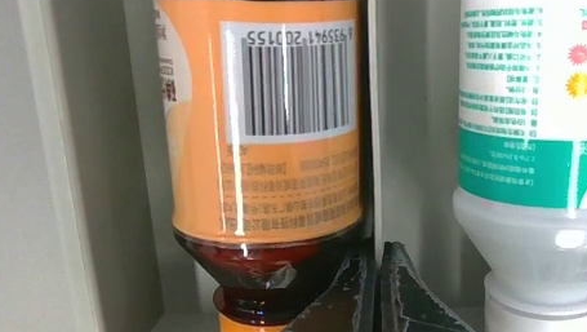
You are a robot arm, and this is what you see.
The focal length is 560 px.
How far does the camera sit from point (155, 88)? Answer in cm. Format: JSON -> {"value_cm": 16.1}
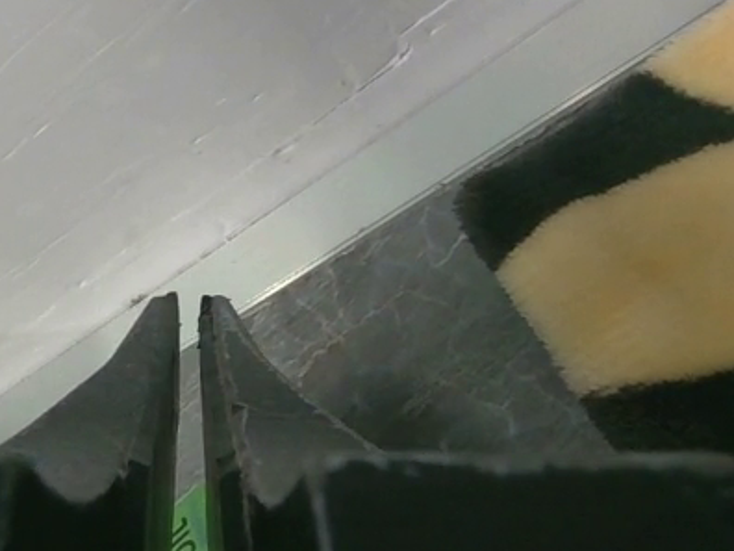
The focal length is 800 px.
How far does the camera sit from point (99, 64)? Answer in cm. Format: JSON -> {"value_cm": 15.0}
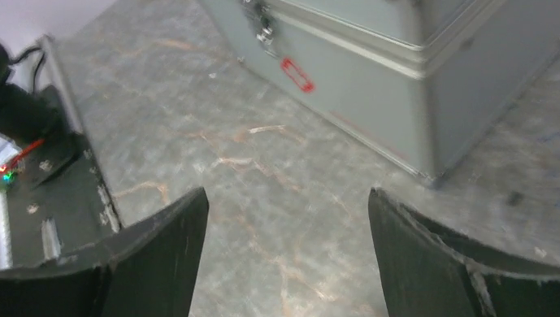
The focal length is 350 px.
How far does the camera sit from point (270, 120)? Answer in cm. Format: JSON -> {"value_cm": 32.7}
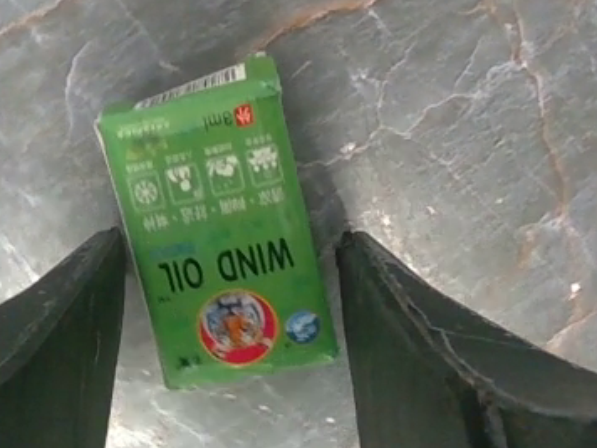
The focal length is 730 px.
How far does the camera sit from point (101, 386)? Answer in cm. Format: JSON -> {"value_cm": 12.2}
